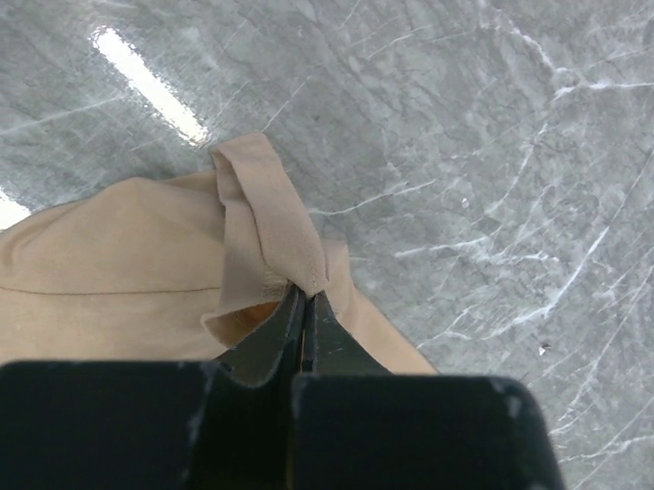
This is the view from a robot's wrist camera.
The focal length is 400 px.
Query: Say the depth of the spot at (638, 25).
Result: It's roughly 31.6 centimetres from the lens.
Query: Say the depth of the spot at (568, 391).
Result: Approximately 39.5 centimetres.
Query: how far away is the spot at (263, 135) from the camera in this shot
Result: Looks like 22.1 centimetres.
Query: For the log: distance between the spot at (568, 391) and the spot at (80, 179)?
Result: Around 45.1 centimetres.
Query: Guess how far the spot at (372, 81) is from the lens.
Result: Maybe 23.9 centimetres.
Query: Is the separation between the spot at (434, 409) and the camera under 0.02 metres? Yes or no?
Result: No
